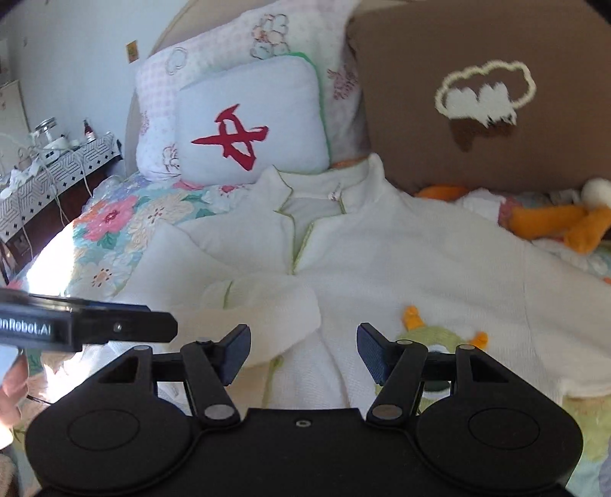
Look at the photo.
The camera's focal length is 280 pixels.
(1) At what distance from the camera does the spot at pixel column 375, row 140 appear?
Solution: approx. 41.1 centimetres
(2) Estimate depth: the spot at pixel column 293, row 80.
Solution: approx. 39.0 centimetres
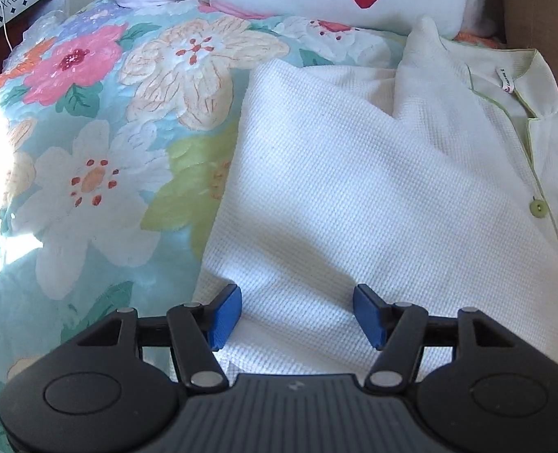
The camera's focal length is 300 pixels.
(3) At what distance from the camera does the spot at pixel column 340, row 137 appear?
Solution: approx. 18.1 centimetres
(4) Estimate depth: the spot at pixel column 150, row 262.
Solution: approx. 17.2 centimetres
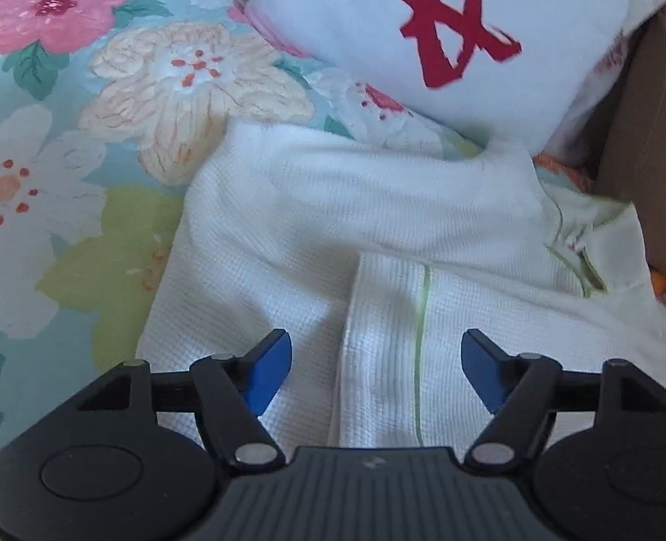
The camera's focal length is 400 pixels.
(5) At what distance from the camera does the spot at pixel column 566, row 171 appear?
Solution: approx. 38.9 centimetres
(6) Estimate depth: the spot at pixel column 97, row 219.
Solution: approx. 17.8 centimetres
